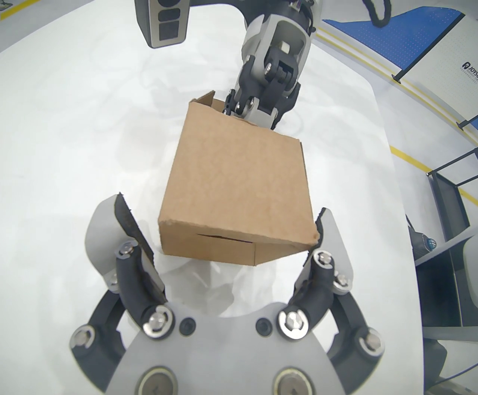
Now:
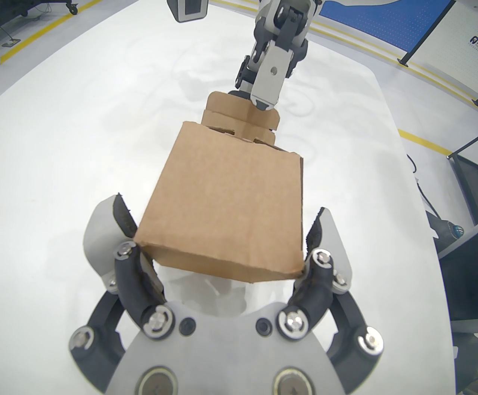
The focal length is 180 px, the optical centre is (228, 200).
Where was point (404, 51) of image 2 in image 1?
[399, 68]
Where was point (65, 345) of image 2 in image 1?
[36, 337]
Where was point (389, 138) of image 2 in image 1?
[380, 150]
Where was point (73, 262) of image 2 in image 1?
[49, 247]
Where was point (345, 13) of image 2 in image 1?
[348, 22]
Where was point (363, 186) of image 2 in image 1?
[354, 194]
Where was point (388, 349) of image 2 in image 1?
hidden
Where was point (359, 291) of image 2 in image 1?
hidden
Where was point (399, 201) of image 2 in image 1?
[384, 211]
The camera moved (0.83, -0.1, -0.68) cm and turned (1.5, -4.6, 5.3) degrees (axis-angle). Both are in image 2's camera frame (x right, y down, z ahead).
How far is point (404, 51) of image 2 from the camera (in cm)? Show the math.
In image 1: (399, 68)
Lens distortion: too large to triangulate
Depth ~ 208.9 cm
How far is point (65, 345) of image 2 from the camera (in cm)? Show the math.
In image 1: (36, 337)
Lens distortion: too large to triangulate
Depth ~ 10.5 cm
